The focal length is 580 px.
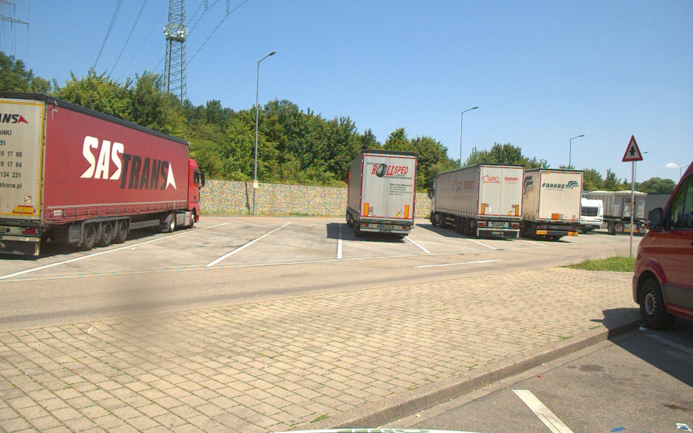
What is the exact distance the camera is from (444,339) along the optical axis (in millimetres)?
6579

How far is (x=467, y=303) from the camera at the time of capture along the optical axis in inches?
357

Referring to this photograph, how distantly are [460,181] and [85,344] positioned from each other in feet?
107

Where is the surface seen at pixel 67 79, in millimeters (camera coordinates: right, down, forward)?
(-20353, -9065, 41685)

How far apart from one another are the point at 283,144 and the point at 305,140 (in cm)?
272

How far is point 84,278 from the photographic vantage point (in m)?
12.5

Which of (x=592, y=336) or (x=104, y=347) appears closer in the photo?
(x=104, y=347)

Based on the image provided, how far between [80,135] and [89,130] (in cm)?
65

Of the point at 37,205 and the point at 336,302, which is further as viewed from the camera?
the point at 37,205

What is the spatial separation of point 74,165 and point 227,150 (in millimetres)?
35780

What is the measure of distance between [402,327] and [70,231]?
12.5 metres

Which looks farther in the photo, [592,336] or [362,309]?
[362,309]

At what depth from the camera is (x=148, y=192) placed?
73.5ft

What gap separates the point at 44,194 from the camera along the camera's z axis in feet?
48.0

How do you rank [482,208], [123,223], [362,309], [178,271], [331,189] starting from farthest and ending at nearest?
[331,189]
[482,208]
[123,223]
[178,271]
[362,309]

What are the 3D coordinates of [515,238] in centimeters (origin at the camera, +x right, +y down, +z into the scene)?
(951, 141, 3388)

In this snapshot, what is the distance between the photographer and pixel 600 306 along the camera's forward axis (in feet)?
30.2

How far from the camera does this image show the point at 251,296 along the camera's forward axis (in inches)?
392

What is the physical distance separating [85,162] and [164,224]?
8746 millimetres

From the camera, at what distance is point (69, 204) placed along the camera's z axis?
1604 centimetres

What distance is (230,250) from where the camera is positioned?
64.8ft

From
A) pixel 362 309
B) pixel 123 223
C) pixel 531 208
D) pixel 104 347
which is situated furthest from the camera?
pixel 531 208

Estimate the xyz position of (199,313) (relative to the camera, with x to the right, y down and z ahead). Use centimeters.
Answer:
(-194, 122, 738)
